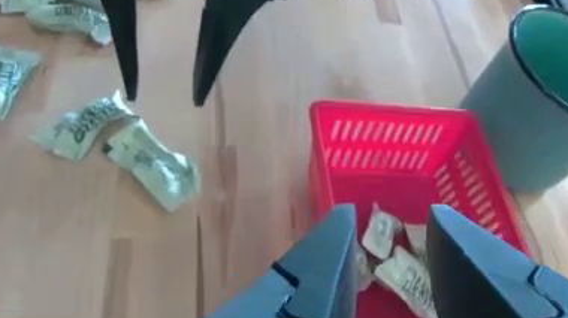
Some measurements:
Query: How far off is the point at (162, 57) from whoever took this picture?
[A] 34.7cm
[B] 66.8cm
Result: [A]
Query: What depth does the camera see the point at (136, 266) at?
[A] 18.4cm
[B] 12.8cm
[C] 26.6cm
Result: [C]
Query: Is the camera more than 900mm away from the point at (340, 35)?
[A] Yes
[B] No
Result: [B]
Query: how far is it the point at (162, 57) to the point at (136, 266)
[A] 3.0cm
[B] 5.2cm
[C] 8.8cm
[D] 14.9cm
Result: [D]
